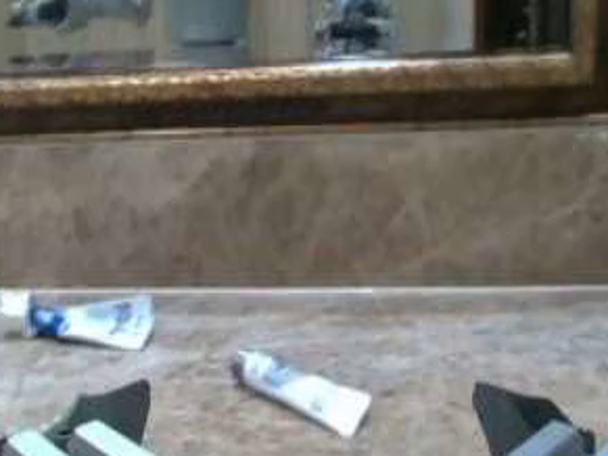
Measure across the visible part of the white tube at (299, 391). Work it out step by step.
Physical size: about 11.2 cm
Endpoints: (232, 365), (364, 418)
Size in the image = sqrt((364 - 232)^2 + (418 - 365)^2) = 142 px
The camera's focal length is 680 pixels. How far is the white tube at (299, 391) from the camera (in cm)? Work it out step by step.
Depth = focal length * physical size / size in the image = 680 * 11.2 / 142 = 53.6 cm
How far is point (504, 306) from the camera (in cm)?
65.1
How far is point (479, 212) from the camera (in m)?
0.662
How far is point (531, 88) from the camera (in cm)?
64.0
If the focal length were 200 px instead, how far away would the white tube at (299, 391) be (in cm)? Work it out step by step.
Depth = focal length * physical size / size in the image = 200 * 11.2 / 142 = 15.8 cm
